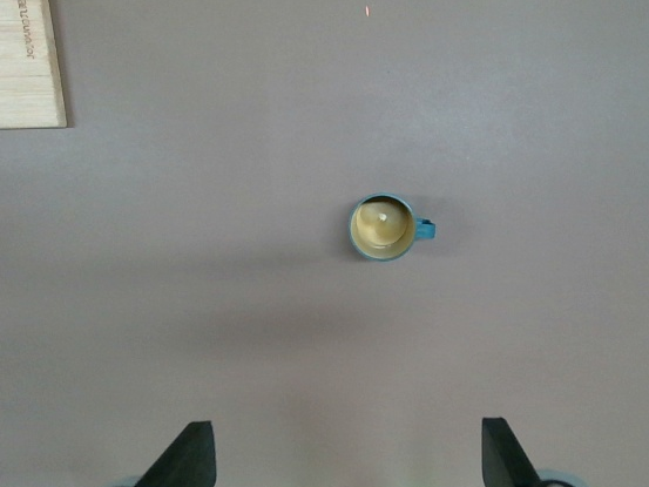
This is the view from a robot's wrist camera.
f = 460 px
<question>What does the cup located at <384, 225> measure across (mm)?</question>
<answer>89mm</answer>
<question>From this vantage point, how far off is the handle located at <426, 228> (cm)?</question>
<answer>60.1cm</answer>
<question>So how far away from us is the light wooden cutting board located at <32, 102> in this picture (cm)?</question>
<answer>61.2cm</answer>
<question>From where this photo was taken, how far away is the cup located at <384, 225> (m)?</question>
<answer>0.627m</answer>
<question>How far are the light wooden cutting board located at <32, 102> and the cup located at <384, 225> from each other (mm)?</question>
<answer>508mm</answer>
